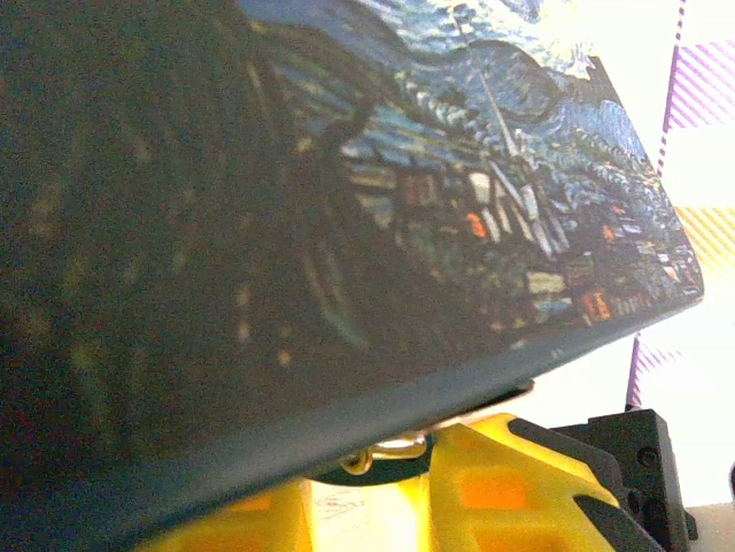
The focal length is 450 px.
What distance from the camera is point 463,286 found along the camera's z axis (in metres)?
0.076

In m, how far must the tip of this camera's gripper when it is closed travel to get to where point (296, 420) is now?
0.044

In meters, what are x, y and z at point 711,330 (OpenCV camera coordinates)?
(0.410, 0.062, 0.522)

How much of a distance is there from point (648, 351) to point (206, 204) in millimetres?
657

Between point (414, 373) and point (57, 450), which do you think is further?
point (414, 373)

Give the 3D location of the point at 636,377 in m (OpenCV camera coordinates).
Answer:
(0.360, 0.131, 0.584)

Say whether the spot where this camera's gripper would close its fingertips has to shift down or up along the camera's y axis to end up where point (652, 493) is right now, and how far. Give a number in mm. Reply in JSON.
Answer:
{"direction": "down", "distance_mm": 31}

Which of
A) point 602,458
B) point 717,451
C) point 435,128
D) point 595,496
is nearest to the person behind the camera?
point 595,496

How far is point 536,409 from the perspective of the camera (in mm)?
364

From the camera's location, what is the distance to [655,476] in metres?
0.139

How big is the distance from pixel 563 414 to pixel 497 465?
383 millimetres

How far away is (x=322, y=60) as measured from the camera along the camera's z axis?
0.230 feet

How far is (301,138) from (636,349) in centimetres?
62.5

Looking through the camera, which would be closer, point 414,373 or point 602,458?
point 414,373

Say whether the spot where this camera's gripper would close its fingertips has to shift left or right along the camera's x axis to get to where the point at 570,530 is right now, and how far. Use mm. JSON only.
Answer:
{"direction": "right", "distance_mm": 25}

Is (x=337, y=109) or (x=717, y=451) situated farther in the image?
(x=717, y=451)

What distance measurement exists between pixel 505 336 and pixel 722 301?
58.1 cm

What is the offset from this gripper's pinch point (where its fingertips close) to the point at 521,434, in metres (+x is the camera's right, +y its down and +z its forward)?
(0.045, 0.009, 0.034)

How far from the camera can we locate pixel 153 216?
0.164ft

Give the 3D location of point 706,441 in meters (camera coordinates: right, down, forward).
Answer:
(0.423, 0.200, 0.545)

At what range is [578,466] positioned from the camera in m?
0.126

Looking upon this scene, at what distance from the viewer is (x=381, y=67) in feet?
0.258

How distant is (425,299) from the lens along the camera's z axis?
7.0cm

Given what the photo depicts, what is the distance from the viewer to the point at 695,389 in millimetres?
544

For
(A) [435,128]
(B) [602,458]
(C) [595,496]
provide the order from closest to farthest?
(C) [595,496] < (A) [435,128] < (B) [602,458]

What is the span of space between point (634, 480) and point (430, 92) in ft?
0.448
